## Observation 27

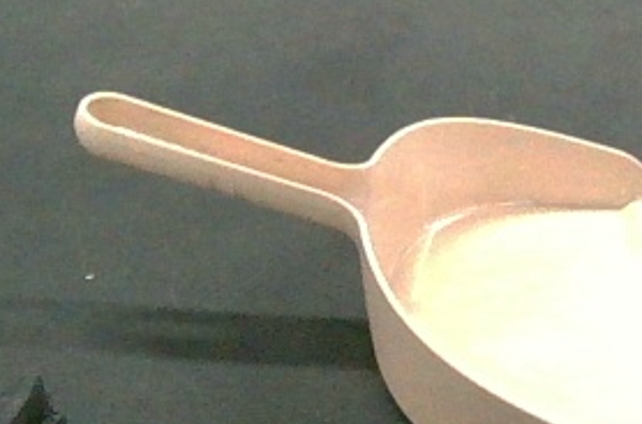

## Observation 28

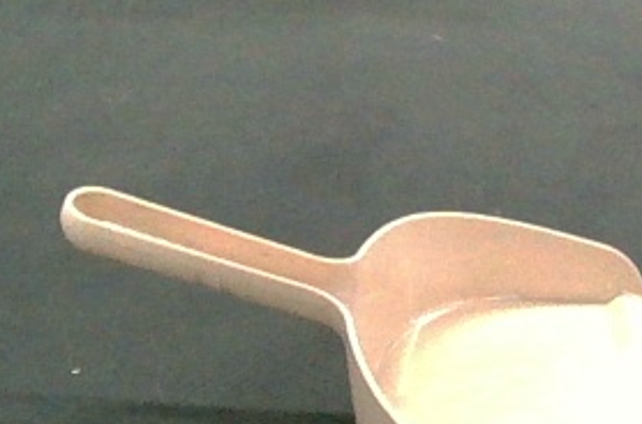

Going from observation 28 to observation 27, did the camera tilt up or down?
Down.
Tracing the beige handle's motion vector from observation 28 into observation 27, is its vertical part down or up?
Up.
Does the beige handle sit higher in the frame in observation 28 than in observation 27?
No.
